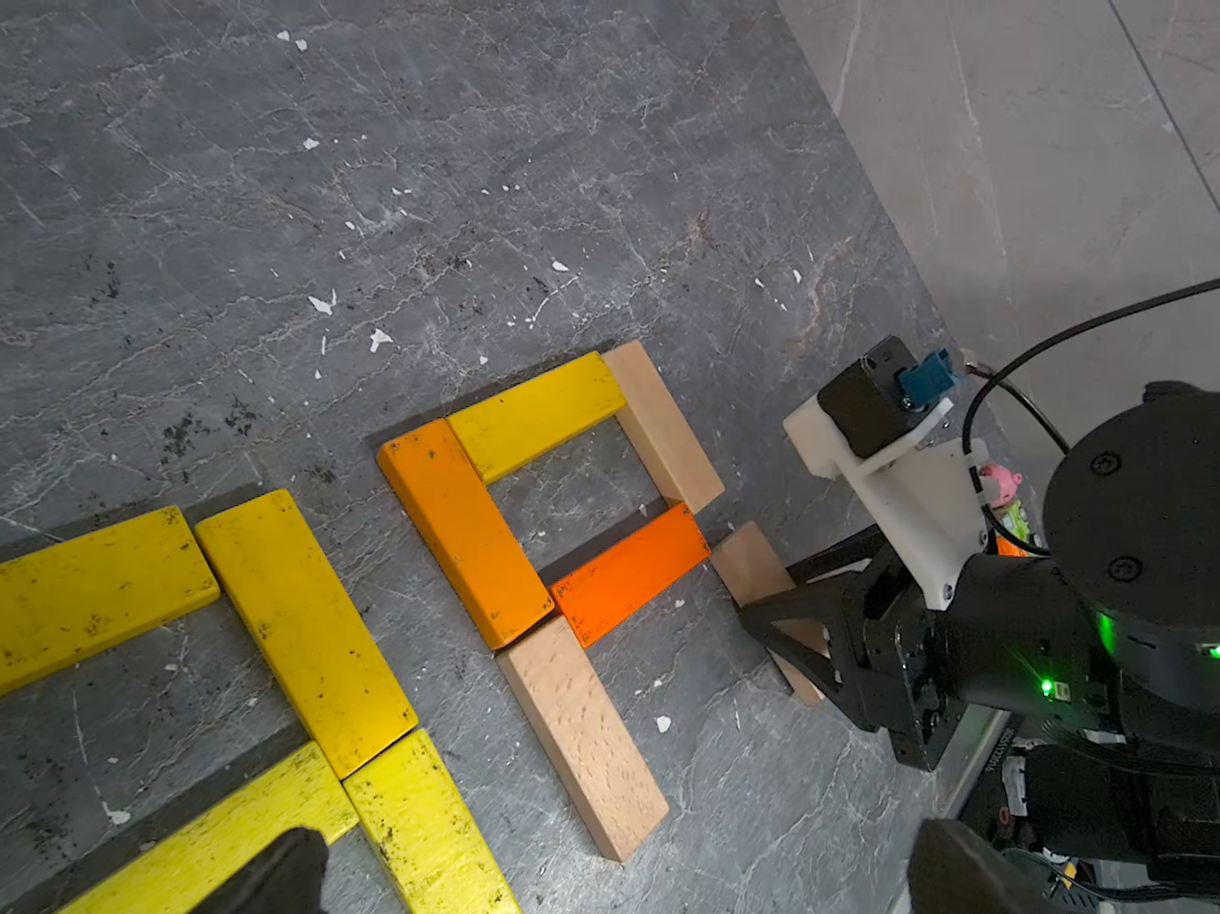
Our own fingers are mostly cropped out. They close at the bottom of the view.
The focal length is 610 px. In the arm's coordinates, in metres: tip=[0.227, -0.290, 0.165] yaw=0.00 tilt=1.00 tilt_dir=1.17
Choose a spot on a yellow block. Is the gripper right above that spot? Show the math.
Yellow block: pixel (419, 825)
Where the gripper would land: (407, 843)
Offset right in the image ≈ 0.004 m
Offset up in the image ≈ 0.005 m
Image right, in the arm's axes = (cos(yaw), sin(yaw)) = (cos(0.00), sin(0.00)) = (1.000, 0.000)
Image up, in the arm's axes = (-sin(yaw), cos(yaw)) = (0.000, 1.000)
Move = offset right × image right + offset up × image up = 0.004 × (1.000, 0.000) + 0.005 × (0.000, 1.000) = (0.004, 0.005) m
Target = tip + move = (0.227, -0.290) + (0.004, 0.005) = (0.231, -0.285) m
Distance to move = √(0.004² + 0.005²) = 0.006 m
Lined up (within 0.02 m)? 0.006 < 0.02, so yes
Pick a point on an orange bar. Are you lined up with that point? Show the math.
Orange bar: pixel (609, 588)
Where the gripper would land: (407, 843)
Offset right in the image ≈ 0.074 m
Offset up in the image ≈ 0.094 m
Image right, in the arm's axes = (cos(yaw), sin(yaw)) = (cos(0.00), sin(0.00)) = (1.000, 0.000)
Image up, in the arm's axes = (-sin(yaw), cos(yaw)) = (0.000, 1.000)
Move = offset right × image right + offset up × image up = 0.074 × (1.000, 0.000) + 0.094 × (0.000, 1.000) = (0.074, 0.094) m
Target = tip + move = (0.227, -0.290) + (0.074, 0.094) = (0.301, -0.196) m
Distance to move = √(0.074² + 0.094²) = 0.120 m
Lined up (within 0.02 m)? 0.120 ≥ 0.02, so no
